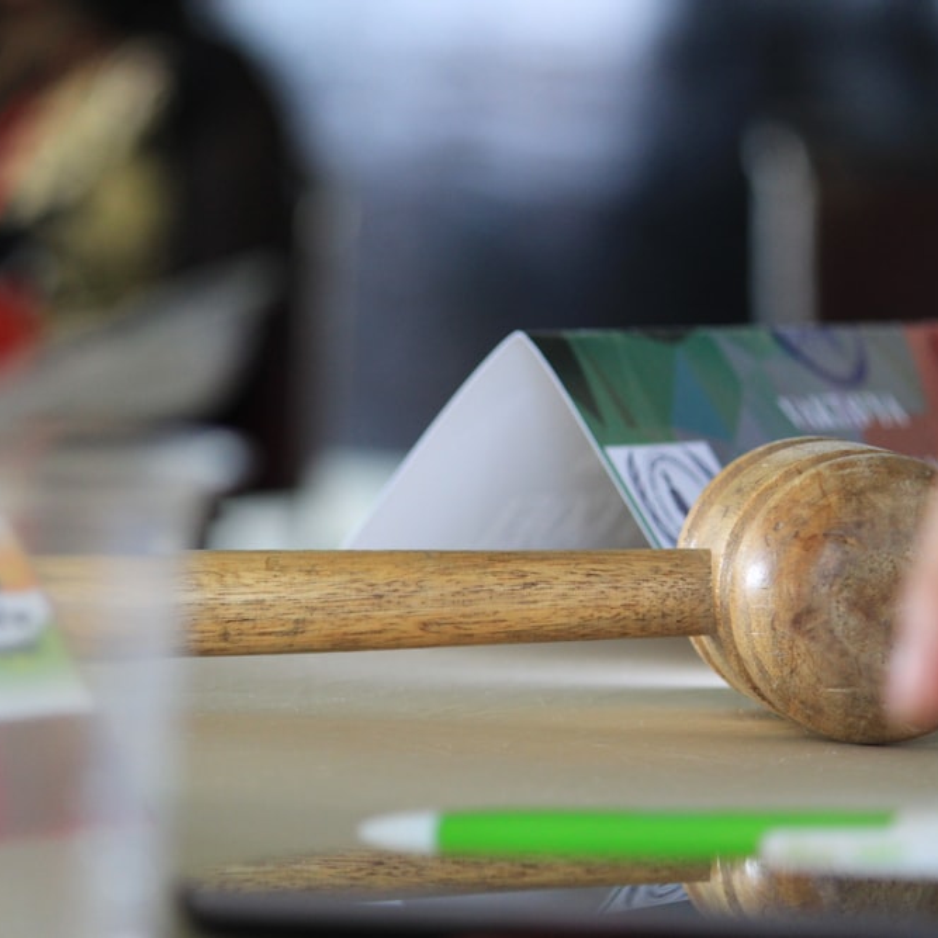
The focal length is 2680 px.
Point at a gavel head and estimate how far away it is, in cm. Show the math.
Pixel: (816, 581)
Opposite edges: (785, 440), (852, 741)
Apparent size = √((852 − 785)² + (741 − 440)²) = 308 px
Real size ≈ 7.0 cm
Distance from the camera = focal length × real size ÷ apparent size = 2680 × 7.0 ÷ 308 = 60.9 cm
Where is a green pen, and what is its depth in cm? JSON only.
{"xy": [731, 837], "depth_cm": 49.9}
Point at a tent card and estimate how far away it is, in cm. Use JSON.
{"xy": [663, 423], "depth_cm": 69.0}
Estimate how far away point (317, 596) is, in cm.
62.2
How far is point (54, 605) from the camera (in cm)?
45.5
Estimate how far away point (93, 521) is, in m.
0.454
